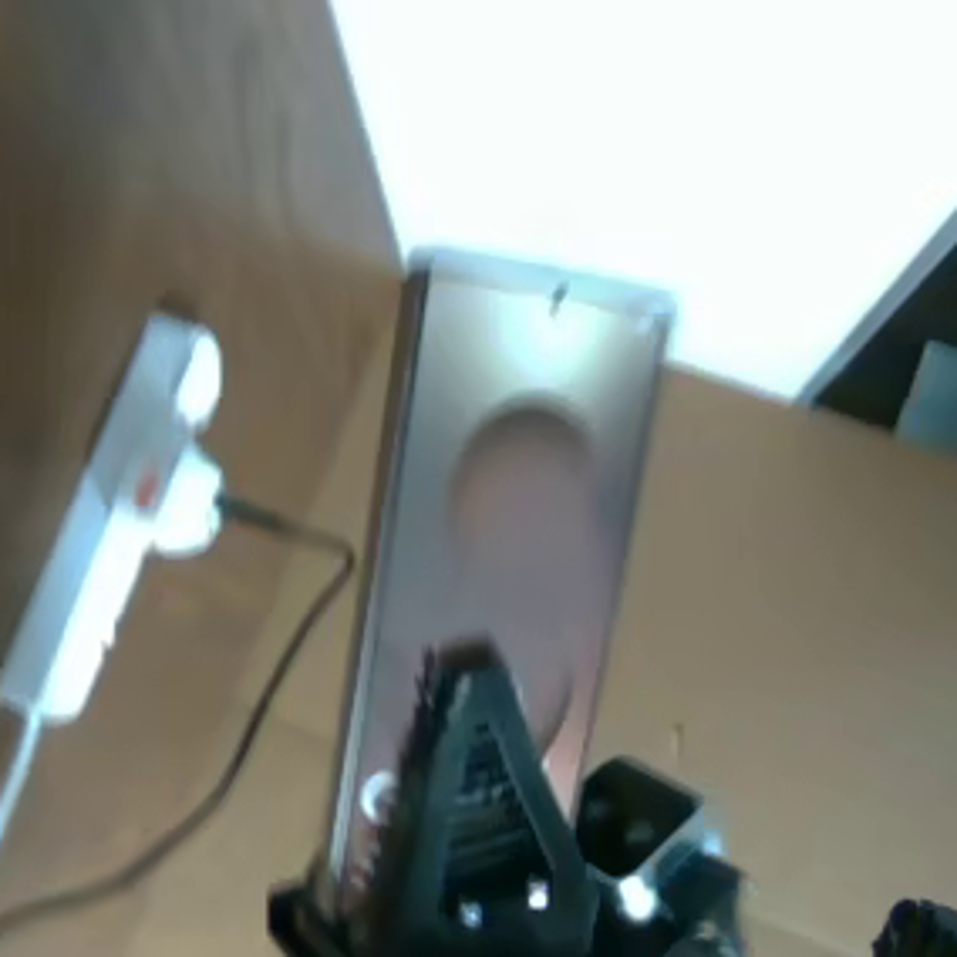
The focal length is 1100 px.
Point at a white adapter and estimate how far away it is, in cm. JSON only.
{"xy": [153, 483], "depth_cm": 53.0}
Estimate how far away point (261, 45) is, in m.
0.555
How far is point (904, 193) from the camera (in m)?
0.581
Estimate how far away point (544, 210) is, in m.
0.772
